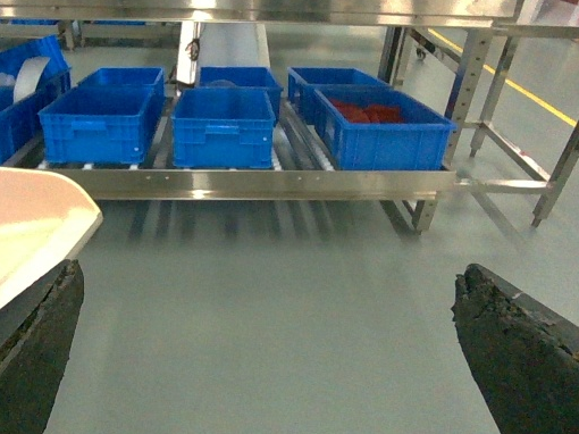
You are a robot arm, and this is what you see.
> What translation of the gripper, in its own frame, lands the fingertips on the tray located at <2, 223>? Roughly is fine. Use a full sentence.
Using the gripper's own axes, the move from the fingertips to the tray located at <2, 223> is 16 cm left, 11 cm down and 17 cm forward.
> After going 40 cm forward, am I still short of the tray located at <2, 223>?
no
